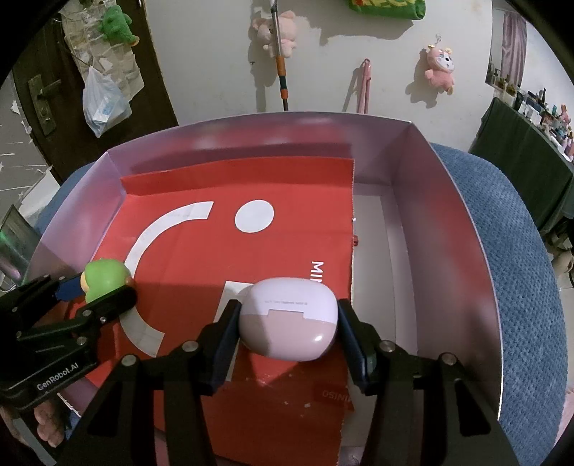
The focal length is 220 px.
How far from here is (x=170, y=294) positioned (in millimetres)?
143

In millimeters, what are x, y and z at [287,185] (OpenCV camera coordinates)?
(0, -54, 183)

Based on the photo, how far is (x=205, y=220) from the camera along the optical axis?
0.178 m

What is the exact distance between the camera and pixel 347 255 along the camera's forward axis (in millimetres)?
143

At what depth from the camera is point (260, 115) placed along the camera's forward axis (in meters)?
0.146

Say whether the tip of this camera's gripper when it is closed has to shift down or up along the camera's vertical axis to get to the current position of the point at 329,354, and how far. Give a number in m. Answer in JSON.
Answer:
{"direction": "down", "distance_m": 0.022}

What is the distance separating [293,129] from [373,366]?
0.161 meters

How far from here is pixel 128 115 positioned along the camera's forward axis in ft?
1.948

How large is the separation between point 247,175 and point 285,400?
173 mm

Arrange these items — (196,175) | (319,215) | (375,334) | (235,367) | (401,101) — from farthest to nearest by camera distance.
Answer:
(401,101) → (196,175) → (319,215) → (235,367) → (375,334)

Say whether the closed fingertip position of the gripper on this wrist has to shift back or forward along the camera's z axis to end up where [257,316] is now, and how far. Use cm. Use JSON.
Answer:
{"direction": "back", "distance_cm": 2.6}

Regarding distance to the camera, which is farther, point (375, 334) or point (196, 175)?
point (196, 175)

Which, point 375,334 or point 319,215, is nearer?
point 375,334

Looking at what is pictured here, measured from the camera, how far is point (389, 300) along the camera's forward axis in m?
0.128

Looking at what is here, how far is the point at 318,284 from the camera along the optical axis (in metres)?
0.115

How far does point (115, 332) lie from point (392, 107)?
4.159 feet

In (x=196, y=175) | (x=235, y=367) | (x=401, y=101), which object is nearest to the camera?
(x=235, y=367)

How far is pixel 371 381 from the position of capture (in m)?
0.063

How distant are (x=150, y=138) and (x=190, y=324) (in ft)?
0.578

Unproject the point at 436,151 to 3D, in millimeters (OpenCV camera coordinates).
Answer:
(200, -132, 224)

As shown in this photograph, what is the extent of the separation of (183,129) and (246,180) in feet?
0.250

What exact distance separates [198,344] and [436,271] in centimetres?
12.2

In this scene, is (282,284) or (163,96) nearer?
(282,284)

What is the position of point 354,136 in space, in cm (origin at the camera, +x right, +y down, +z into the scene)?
(5.1, -8.6, 14.7)

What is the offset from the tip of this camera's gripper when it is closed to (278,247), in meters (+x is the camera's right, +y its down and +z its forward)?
(-0.007, -0.037, 0.026)

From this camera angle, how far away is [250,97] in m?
0.940

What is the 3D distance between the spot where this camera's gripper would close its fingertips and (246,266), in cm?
4.4
